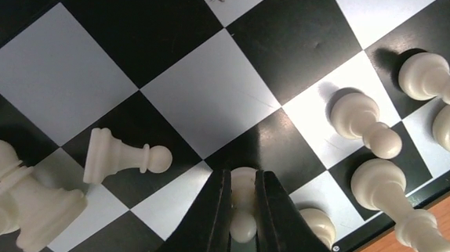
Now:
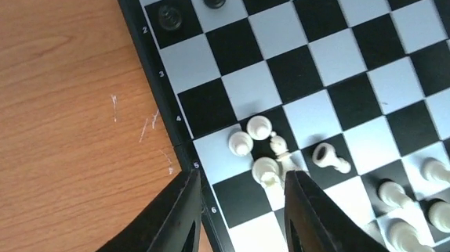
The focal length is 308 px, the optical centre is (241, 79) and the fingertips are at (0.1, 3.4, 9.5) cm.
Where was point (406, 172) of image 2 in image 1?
[299, 130]
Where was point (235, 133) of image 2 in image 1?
out of view
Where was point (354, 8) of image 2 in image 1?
out of view
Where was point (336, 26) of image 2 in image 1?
out of view
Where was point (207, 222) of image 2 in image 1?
out of view
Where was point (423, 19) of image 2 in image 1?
out of view
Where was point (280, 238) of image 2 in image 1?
out of view
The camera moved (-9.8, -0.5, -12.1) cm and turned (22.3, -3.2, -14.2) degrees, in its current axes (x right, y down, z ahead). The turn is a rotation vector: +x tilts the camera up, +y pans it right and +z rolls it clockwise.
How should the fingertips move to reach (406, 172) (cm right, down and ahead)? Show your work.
In image 1: (299, 130)
Lens distortion: small
Corrected for the turn = (299, 130) rotated by (-22.3, 3.2, 14.2) degrees = (295, 288)
Disparity in y = 288 - 172 = 116 px
Pixels from centre = 288 - 79 = 209 px
Depth = (focal length * move down - pixels from centre * move ahead) / disparity = (308 * (-0.5) - 209 * (-12.1)) / 116 = (-154 - (-2528.9)) / 116 = 2374.9 / 116 = 20.5 cm
Right of the camera ≈ 11.1 cm
Down from the camera ≈ 6.3 cm
Offset = (right, down, depth) - fingertips = (11.1, 6.3, 20.5) - (0.1, 3.4, 9.5) = (11.0, 2.9, 11.0) cm
Between the fingers? no
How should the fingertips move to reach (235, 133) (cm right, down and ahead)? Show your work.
In image 1: out of view, so can't triangulate
Depth ≈ 20.3 cm
Right of the camera = (x - centre x) * depth / focal length = (235 - 241) * 20.3 / 308 = -0.4 cm
Down from the camera = (y - centre y) * depth / focal length = (133 - 79) * 20.3 / 308 = 3.6 cm
Offset = (right, down, depth) - fingertips = (-0.4, 3.6, 20.3) - (0.1, 3.4, 9.5) = (-0.5, 0.2, 10.8) cm
Between the fingers? no
